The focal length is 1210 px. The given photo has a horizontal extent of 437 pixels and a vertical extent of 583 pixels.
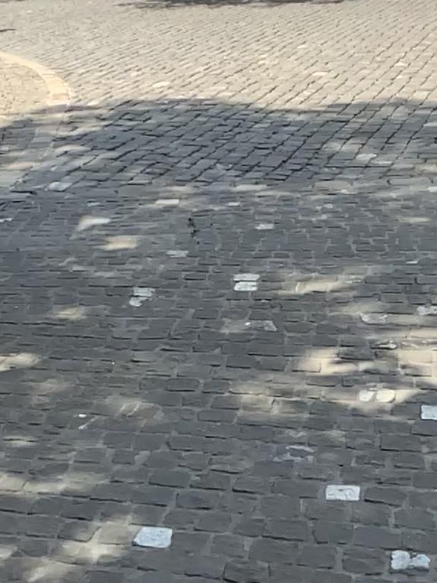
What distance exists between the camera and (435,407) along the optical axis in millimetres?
3609

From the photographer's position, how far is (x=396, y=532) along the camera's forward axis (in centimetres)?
288

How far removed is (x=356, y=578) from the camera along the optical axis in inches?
106

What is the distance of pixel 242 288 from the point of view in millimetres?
4685

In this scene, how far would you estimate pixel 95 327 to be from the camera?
428 cm

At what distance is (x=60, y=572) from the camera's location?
270cm

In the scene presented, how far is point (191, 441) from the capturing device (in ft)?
11.1
